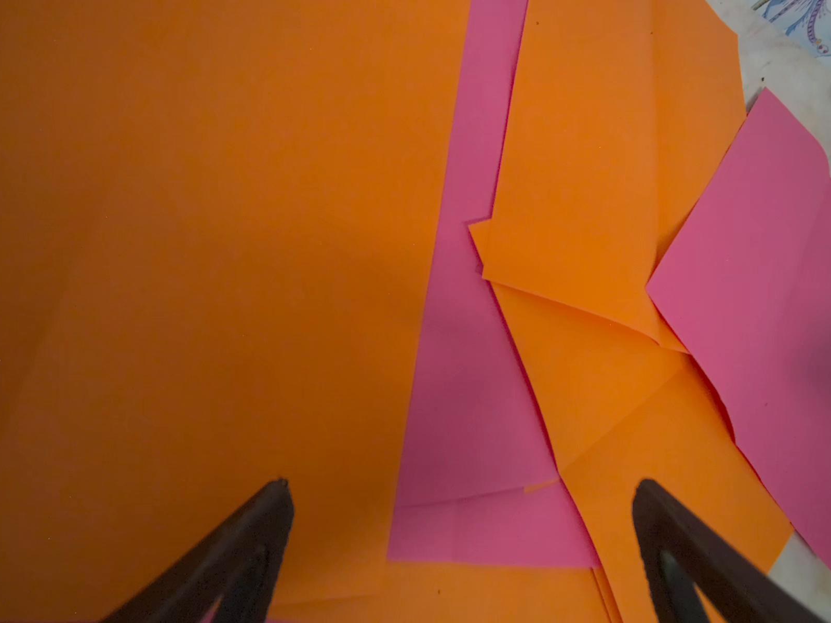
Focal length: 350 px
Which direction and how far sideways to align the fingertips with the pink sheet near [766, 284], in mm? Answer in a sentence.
In the left-right direction, the pink sheet near [766, 284] is displaced from the claw by 200 mm to the right.
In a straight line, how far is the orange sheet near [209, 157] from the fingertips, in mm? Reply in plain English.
Distance from the fingertips to the orange sheet near [209, 157]: 130 mm.
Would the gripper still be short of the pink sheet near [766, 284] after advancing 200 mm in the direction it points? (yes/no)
no
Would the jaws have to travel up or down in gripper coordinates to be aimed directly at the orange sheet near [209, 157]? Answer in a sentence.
For pointing at the orange sheet near [209, 157], the required vertical shift in the tool frame is up.
